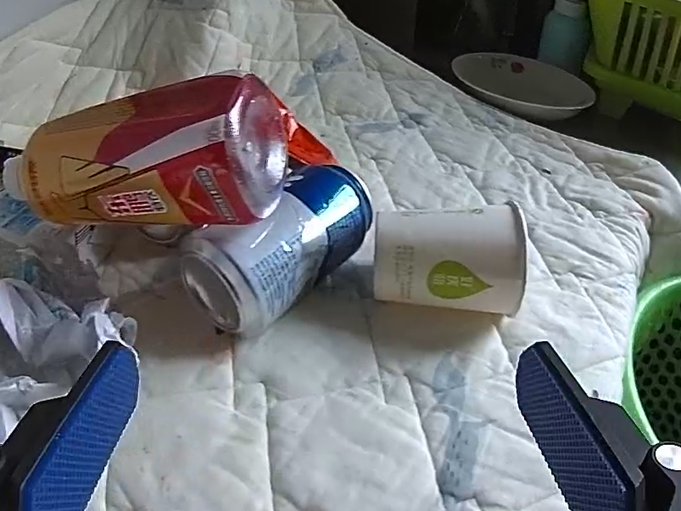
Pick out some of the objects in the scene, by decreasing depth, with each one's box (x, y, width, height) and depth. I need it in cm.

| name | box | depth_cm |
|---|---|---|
| white plate | [451, 53, 145, 69] | 63.5 |
| white paper cup | [374, 202, 154, 113] | 27.3 |
| blue silver can | [181, 166, 192, 169] | 25.1 |

